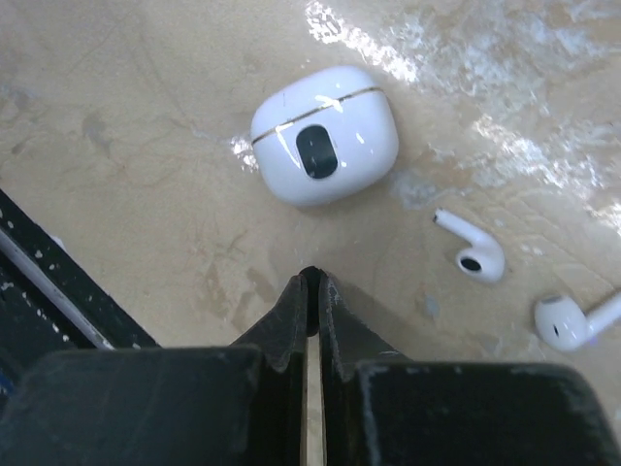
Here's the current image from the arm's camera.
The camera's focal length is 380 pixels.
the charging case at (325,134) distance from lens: 0.131m
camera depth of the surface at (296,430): 0.064m
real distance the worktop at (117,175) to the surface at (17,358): 0.140m
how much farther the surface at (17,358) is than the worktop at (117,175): 0.039m
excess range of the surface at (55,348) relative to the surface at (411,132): 0.075m
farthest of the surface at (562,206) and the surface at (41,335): The surface at (41,335)
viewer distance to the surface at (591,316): 0.129m
